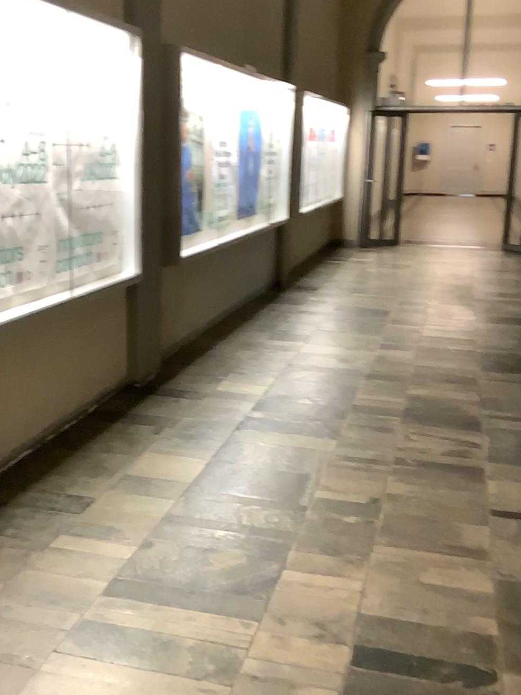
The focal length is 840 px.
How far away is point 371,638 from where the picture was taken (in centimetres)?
275

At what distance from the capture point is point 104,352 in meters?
4.93

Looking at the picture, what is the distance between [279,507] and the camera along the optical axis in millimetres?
3702

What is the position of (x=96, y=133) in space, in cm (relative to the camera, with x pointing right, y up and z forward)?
(-90, 118, 453)

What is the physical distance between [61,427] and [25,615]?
1.80 m

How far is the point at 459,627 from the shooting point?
9.36ft

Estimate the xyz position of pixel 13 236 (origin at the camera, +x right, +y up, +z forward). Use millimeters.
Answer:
(-1137, 509, 3786)

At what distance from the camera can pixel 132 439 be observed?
4.51m

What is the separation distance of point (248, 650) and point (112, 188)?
2976 millimetres

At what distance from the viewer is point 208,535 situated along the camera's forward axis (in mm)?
3408

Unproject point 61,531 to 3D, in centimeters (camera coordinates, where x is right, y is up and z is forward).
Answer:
(-81, -75, 337)

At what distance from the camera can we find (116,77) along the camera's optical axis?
4.69 meters

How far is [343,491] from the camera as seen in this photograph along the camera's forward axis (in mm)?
3905

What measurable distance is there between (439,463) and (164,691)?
227 cm

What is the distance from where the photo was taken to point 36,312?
13.4 feet
